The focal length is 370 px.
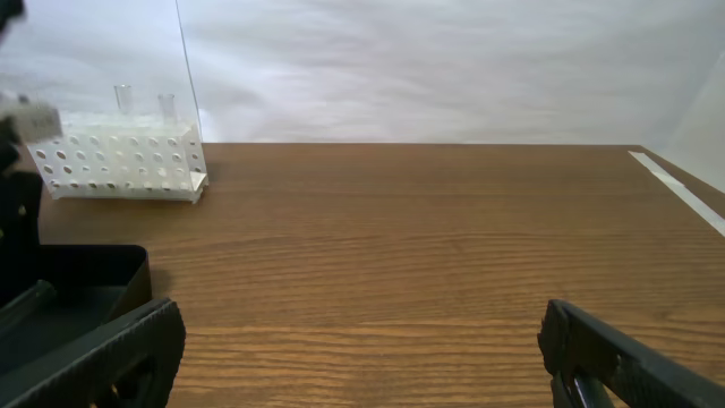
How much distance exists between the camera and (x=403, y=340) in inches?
11.72

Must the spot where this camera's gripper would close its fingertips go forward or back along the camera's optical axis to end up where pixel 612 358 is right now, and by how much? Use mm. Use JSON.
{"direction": "back", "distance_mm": 27}

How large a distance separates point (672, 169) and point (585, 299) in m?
0.42

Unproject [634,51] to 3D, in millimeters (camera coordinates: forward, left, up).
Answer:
(585, -434, 250)

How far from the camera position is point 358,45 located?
552mm

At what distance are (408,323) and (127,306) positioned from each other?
0.22 m

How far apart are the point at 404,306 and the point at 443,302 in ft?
0.12

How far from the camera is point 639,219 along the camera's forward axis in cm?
46.6

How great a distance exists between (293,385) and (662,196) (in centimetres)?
55.4

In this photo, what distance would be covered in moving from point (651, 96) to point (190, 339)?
77.4cm

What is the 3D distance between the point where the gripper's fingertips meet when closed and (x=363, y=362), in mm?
201

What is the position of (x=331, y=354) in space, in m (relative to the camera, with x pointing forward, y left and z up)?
(0.284, 0.024, -0.112)

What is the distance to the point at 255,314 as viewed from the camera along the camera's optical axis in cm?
31.4

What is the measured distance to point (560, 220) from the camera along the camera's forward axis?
45.6 cm

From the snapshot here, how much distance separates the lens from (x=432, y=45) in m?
0.56

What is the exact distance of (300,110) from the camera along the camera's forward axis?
1.963 ft

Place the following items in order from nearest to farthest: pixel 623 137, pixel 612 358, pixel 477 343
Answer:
pixel 612 358, pixel 477 343, pixel 623 137

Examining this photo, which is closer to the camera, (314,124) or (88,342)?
(88,342)

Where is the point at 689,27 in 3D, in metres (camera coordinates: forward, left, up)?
(0.571, -0.507, 0.280)

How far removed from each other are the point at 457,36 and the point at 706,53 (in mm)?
416

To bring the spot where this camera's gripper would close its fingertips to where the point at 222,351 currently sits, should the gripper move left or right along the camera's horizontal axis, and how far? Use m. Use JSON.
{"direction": "left", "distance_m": 0.108}

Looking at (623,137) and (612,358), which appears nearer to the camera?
(612,358)

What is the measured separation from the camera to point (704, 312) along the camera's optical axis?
33.6cm

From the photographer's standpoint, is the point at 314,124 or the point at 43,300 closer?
the point at 43,300

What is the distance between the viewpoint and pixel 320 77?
22.53 inches

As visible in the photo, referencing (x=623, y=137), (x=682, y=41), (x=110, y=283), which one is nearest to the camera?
(x=110, y=283)

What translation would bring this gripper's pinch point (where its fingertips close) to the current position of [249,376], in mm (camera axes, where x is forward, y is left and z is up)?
(168, 82, -93)
